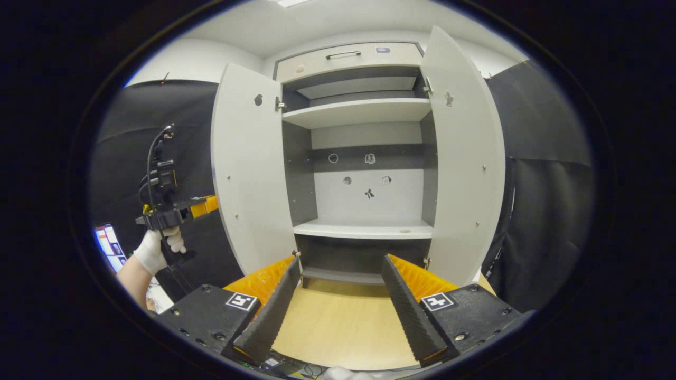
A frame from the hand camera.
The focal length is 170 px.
**Question:** Find the real distance, not the image one, between the open cabinet at column 364, row 230 and the point at column 345, row 264. I need it in inches.
**Answer:** around 6.4 inches

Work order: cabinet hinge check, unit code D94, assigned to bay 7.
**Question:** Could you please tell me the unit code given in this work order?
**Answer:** The unit code is D94.

**Question:** From the camera's point of view, how much farther is the point at column 345, row 264 than the point at column 460, row 200, in inches?
**Answer:** around 11.5 inches

**Question:** For the point at column 374, row 192 and the point at column 308, row 273, how much farther from the camera is the first, in inches?
**Answer:** around 5.0 inches

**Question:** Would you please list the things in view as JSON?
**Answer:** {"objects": ["open cabinet", "white cabinet doors", "shelves", "drawer front with a handle", "pale wood surface", "black and orange gripper jaws", "black-and-white square markers", "gloved hand", "hand-held gripper device", "screen", "black curtains", "small stickers or markings"]}

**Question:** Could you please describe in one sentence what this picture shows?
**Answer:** A fisheye view past two gripper jaws shows an open, mostly empty cabinet with white doors and shelves, while a gloved hand on the left holds another gripper device.

**Question:** Find the distance between the open cabinet at column 364, row 230 and the camera. I need it in inches.
**Answer:** around 17.6 inches

